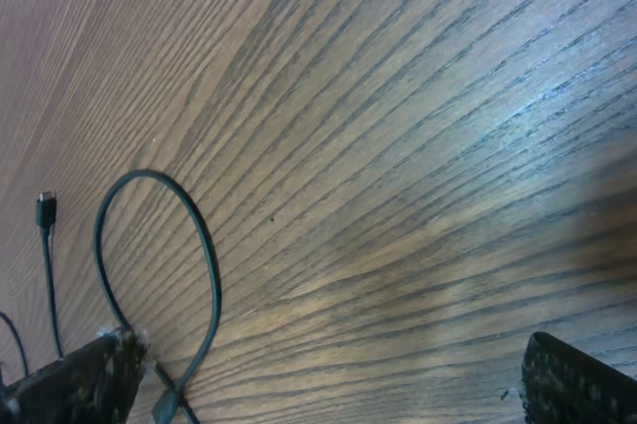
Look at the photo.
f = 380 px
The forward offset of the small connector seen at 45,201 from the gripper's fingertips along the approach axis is 21cm.
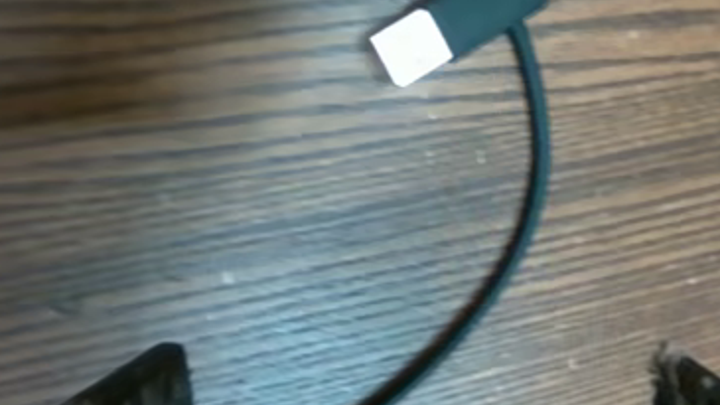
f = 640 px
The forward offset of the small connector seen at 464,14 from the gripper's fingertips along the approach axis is 6cm.
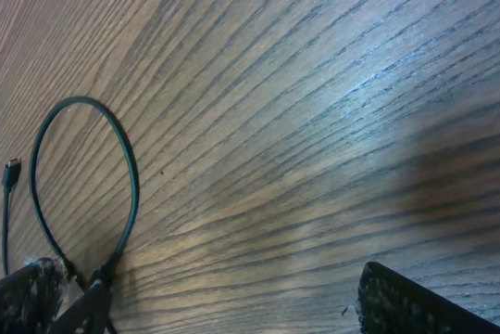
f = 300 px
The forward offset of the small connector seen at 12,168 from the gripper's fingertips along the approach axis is 18cm.
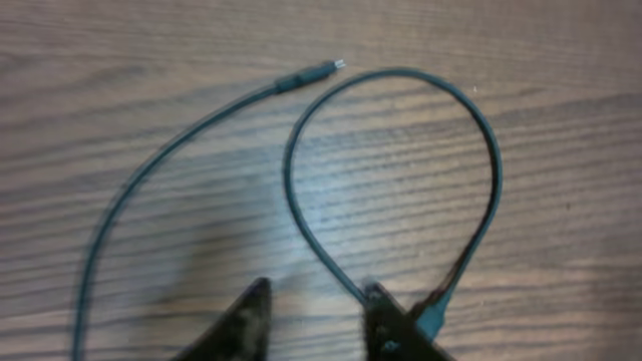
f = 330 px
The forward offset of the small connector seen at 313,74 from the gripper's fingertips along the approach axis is 12cm.
